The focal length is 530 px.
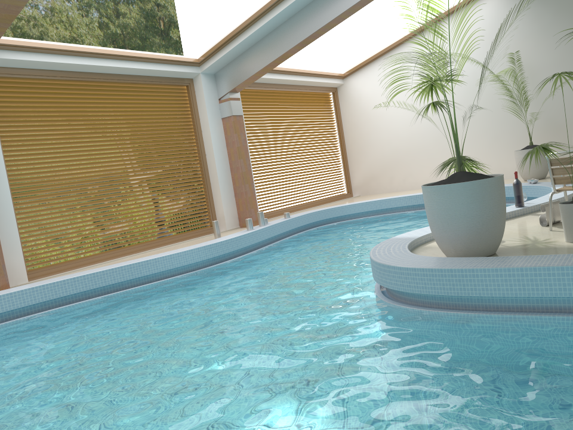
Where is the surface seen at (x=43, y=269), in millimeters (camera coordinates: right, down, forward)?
(-3497, 787, 7587)

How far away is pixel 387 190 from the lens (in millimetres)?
14006

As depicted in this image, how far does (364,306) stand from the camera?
4392 mm

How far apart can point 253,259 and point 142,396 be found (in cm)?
474

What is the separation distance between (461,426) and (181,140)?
28.4ft

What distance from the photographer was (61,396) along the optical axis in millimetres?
3394

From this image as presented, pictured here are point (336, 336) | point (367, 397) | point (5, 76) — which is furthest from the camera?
point (5, 76)

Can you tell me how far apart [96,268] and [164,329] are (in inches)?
110

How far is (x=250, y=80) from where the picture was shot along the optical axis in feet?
32.8

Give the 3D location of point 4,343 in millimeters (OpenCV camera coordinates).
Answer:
(-2732, 1240, 5087)

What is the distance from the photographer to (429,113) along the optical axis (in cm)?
1302

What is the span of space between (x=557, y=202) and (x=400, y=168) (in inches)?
328

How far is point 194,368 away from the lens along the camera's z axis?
354 cm

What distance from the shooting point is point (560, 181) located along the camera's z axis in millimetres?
5020

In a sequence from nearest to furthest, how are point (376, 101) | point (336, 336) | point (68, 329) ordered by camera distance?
1. point (336, 336)
2. point (68, 329)
3. point (376, 101)

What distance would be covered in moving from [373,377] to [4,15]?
519cm

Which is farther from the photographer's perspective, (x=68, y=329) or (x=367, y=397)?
(x=68, y=329)

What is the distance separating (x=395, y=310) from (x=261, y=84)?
341 inches

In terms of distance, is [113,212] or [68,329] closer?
[68,329]

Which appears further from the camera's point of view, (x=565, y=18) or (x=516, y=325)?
(x=565, y=18)

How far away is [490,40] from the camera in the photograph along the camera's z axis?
11.9m

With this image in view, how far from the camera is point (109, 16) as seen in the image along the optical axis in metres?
19.1

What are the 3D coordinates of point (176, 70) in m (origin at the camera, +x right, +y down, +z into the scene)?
(-1.99, -2.61, 9.59)
